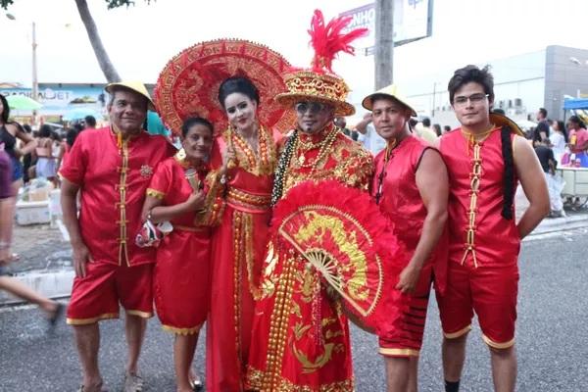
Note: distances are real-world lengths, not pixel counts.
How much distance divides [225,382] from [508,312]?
1535mm

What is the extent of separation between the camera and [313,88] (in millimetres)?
2686

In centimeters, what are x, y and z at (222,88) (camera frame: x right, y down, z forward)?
(-40, -60, 293)

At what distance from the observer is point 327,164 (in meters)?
2.73

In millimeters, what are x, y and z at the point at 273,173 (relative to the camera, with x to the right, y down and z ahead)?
(-112, -123, 2896)

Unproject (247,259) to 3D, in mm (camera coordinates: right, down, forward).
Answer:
(-255, 347, 2852)

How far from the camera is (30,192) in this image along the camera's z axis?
359 inches

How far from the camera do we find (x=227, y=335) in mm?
2844

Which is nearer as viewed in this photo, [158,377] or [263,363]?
[263,363]

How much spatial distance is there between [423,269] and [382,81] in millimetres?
5474

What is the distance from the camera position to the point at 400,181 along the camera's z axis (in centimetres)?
257

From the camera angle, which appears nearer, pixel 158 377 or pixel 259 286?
pixel 259 286

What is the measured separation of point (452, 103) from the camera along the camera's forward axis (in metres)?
2.76

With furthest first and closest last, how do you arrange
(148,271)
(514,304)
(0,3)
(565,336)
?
(0,3) → (565,336) → (148,271) → (514,304)

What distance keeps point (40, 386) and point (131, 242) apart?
46.7 inches

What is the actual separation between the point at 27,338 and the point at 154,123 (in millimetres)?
2053

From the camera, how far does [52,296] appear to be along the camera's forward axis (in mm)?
5203

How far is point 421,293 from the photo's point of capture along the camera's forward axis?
2.66 meters

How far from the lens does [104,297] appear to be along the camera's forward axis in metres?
3.07

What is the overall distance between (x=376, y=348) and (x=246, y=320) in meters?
1.52

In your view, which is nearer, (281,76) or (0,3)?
(281,76)

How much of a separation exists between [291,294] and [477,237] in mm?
987

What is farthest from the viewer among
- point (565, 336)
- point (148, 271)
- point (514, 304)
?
point (565, 336)
